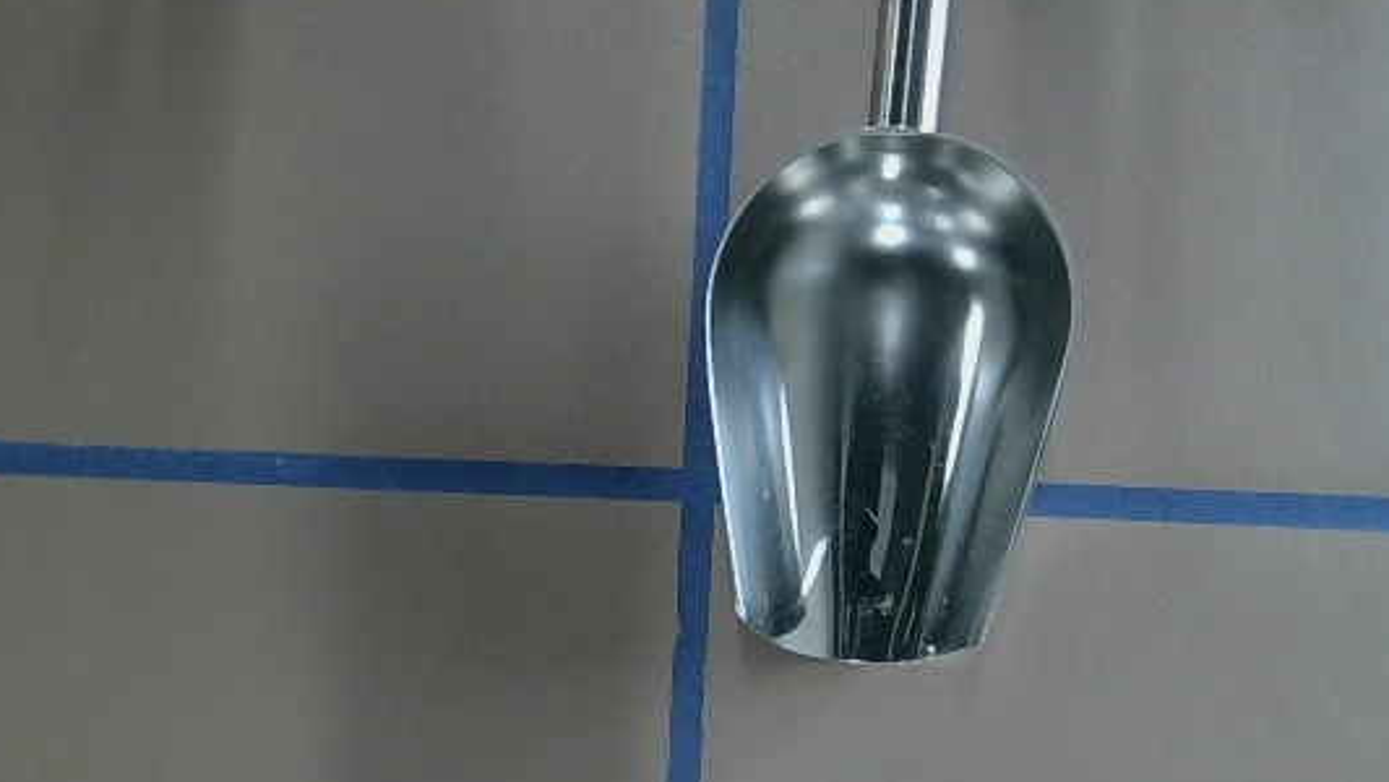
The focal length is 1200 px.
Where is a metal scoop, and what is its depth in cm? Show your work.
Pixel: (892, 277)
Edges: (720, 251), (1061, 251)
Span in pixels = 1061 - 720 = 341 px
Actual span ~ 8.8 cm
Distance = focal length * actual span / span in pixels = 1200 * 8.8 / 341 = 31.0 cm
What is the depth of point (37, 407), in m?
0.365
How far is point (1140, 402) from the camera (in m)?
0.355
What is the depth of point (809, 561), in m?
0.335
